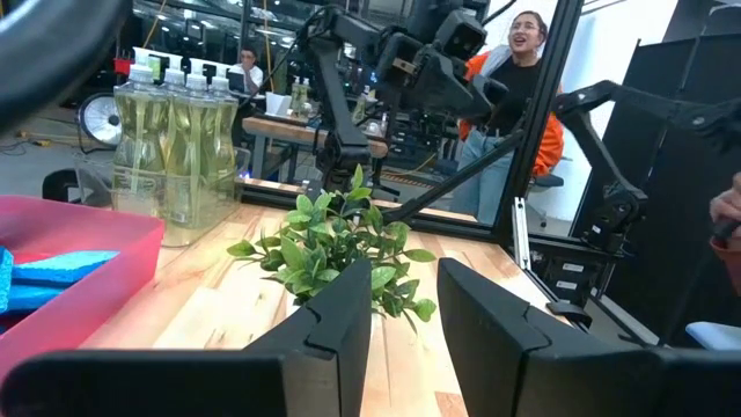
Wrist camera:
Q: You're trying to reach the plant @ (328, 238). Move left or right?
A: Should be left.
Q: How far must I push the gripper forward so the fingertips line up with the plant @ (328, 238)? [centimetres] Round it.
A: The plant @ (328, 238): 19 centimetres.
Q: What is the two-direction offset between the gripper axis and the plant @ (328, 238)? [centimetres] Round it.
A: You'd move 5 centimetres left and 7 centimetres down.
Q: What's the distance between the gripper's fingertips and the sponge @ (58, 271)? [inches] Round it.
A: Close to 16 inches.
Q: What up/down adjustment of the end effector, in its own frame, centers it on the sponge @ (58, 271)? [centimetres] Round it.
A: Go 12 centimetres down.
